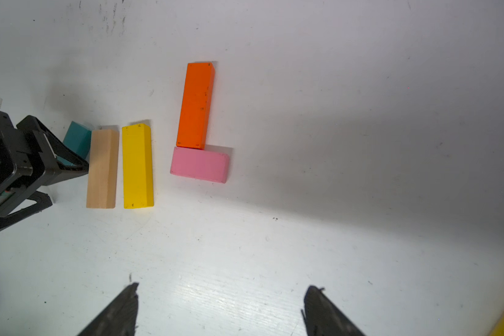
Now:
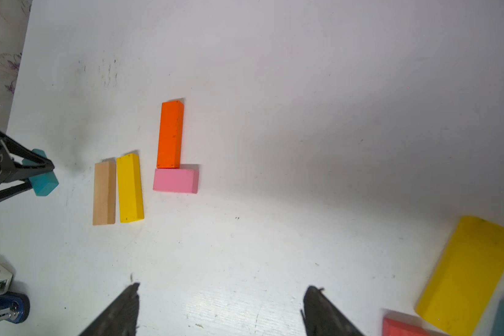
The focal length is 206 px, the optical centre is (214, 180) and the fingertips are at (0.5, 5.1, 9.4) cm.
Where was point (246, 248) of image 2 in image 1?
[283, 255]
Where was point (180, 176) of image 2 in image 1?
[206, 160]
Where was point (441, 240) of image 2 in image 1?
out of view
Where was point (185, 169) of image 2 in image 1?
[213, 152]
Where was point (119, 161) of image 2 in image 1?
[125, 132]
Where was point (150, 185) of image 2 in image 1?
[167, 166]
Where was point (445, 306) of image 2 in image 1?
out of view
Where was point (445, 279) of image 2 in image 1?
out of view
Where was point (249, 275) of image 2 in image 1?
[285, 286]
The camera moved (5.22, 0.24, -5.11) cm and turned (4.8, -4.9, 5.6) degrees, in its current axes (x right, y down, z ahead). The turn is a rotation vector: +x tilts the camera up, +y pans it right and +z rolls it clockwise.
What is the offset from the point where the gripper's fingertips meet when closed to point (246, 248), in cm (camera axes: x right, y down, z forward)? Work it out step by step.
Same point in image 1: (283, 255)
Lens distortion: small
Corrected for the turn = (283, 255) rotated by (-4.8, 4.9, -5.6) degrees = (314, 270)
Parallax in x = 314 - 246 = 68 px
Pixels from centre = 314 - 214 = 100 px
Depth = (focal length * move right - pixels from centre * move ahead) / parallax = (206 * 5.22 - 100 * (-5.11)) / 68 = (1075.32 - (-511)) / 68 = 1586.32 / 68 = 23.3 cm
Right of the camera: about 3.6 cm
Down from the camera: about 7.3 cm
From the fingertips = (right, down, depth) - fingertips = (3.6, 7.3, 23.3) - (0.5, 5.1, 9.4) = (3.1, 2.2, 13.9) cm
Between the fingers? no
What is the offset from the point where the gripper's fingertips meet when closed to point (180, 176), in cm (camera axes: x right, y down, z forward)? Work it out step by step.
Same point in image 1: (206, 160)
Lens distortion: small
Corrected for the turn = (206, 160) rotated by (-4.8, 4.9, -5.6) degrees = (223, 177)
Parallax in x = 223 - 180 = 43 px
Pixels from centre = 223 - 214 = 9 px
Depth = (focal length * move right - pixels from centre * move ahead) / parallax = (206 * 5.22 - 9 * (-5.11)) / 43 = (1075.32 - (-45.99)) / 43 = 1121.31 / 43 = 26.1 cm
Right of the camera = (x - centre x) * depth / focal length = (180 - 214) * 26.1 / 206 = -4.3 cm
Down from the camera = (y - centre y) * depth / focal length = (176 - 180) * 26.1 / 206 = -0.5 cm
From the fingertips = (right, down, depth) - fingertips = (-4.3, -0.5, 26.1) - (0.5, 5.1, 9.4) = (-4.8, -5.6, 16.7) cm
Between the fingers? no
